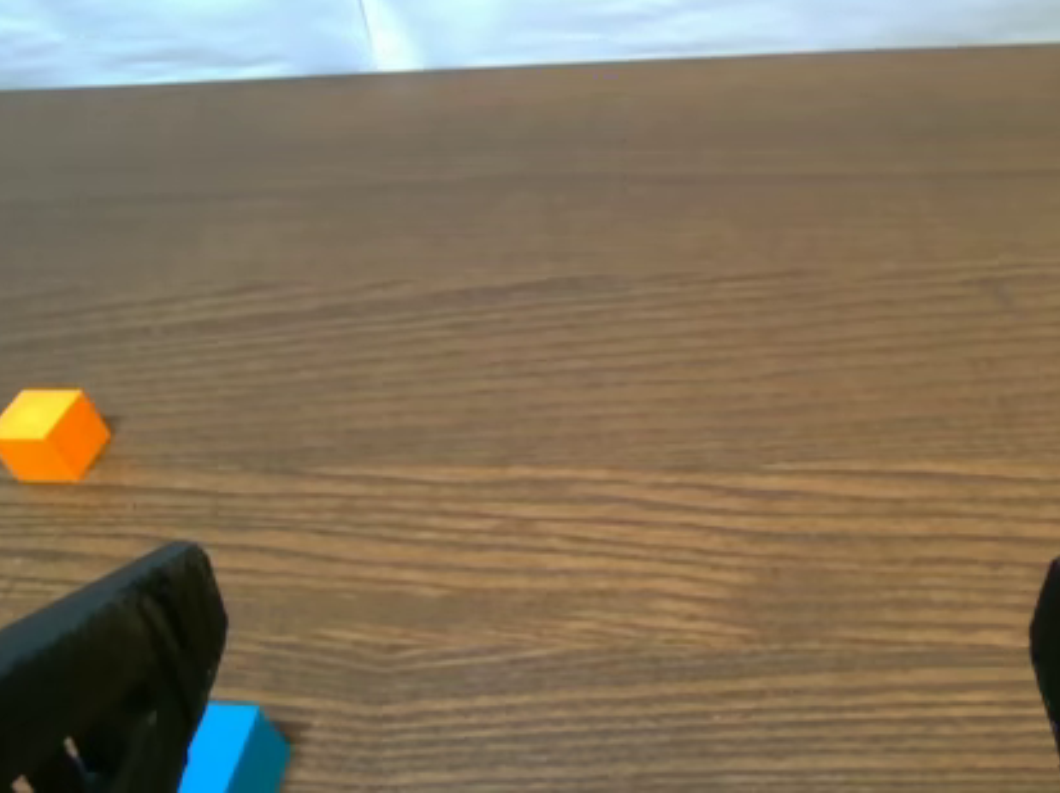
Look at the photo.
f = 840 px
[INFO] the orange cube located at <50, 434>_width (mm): 38
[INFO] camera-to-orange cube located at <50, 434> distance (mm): 321
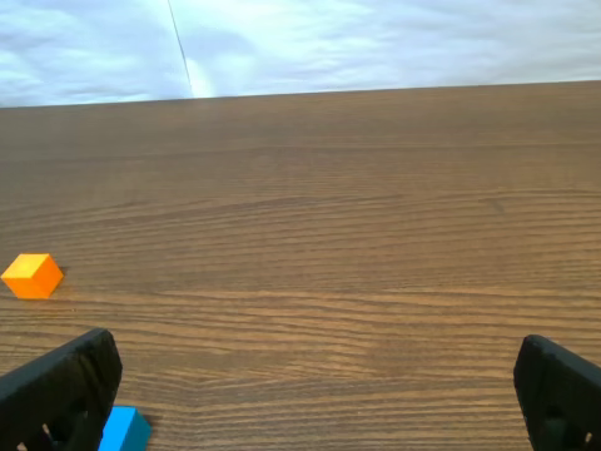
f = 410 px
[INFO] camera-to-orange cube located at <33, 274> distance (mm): 320
